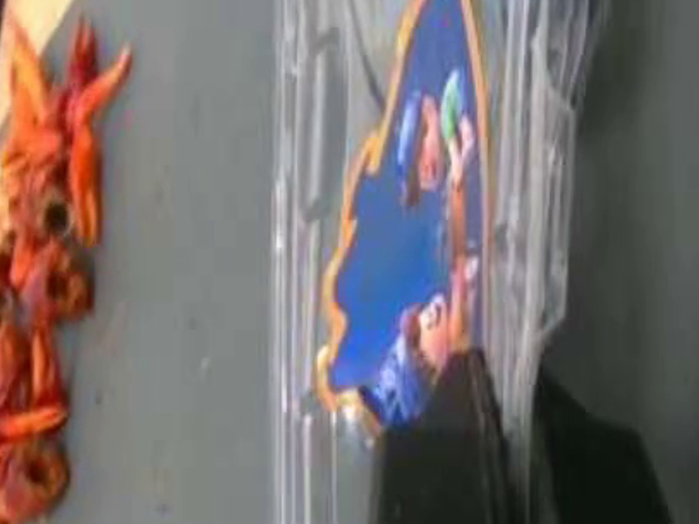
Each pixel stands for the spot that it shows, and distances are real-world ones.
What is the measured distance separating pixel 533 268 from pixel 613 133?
48 millimetres

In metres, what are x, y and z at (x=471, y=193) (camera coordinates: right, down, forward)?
(0.021, -0.009, 0.144)

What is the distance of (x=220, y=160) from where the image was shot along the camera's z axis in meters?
0.315

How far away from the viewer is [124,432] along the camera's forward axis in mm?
343

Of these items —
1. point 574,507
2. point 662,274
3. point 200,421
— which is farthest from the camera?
point 200,421

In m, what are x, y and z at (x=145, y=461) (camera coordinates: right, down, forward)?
(-0.078, 0.058, 0.321)

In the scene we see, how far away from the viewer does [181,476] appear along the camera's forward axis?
29.6cm

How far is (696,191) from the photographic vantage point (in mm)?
149

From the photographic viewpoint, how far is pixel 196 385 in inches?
11.76

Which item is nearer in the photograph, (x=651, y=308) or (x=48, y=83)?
(x=651, y=308)

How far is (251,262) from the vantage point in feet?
0.923

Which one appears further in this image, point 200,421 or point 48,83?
point 48,83

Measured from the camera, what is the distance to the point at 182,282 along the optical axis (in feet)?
1.056

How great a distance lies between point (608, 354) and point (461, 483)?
61 millimetres

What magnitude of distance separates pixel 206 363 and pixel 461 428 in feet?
0.613

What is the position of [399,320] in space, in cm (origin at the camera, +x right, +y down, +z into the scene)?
(1.0, 0.9, 16.0)

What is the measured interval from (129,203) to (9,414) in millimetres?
100

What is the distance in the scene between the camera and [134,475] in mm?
326

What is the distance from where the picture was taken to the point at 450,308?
0.147 metres

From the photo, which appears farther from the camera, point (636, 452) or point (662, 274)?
point (662, 274)

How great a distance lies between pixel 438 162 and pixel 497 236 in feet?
0.063

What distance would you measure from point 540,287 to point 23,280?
1.115 ft

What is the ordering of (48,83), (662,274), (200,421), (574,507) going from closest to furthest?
(574,507), (662,274), (200,421), (48,83)
